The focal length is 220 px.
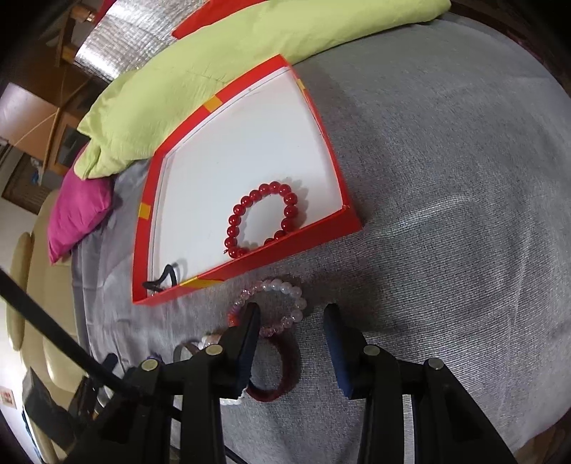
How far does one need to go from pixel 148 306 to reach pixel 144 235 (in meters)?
0.099

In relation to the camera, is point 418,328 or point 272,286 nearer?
point 418,328

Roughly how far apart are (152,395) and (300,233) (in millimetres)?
105

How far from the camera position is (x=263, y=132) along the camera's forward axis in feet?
0.656

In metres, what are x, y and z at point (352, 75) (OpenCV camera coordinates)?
(0.068, -0.191, 0.174)

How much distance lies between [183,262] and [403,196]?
210mm

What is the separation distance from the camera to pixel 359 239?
0.130 meters

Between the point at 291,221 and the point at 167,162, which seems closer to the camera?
the point at 291,221

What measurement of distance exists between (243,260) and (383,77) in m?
0.221

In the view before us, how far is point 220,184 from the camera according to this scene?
8.29 inches

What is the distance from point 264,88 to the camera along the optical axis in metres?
0.233

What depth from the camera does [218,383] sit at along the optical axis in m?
0.067

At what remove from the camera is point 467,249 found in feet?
0.311

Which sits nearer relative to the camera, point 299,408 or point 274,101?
point 299,408

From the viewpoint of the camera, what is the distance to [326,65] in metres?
0.199

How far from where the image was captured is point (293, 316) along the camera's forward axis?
5.29 inches

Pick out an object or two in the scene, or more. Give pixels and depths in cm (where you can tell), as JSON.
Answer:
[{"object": "red bracelet", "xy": [264, 218]}, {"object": "pink bracelet", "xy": [275, 307]}, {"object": "smooth cardboard box", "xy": [250, 262], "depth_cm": 14.7}]

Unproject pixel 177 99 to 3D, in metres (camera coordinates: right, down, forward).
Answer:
(-0.189, -0.259, 0.271)
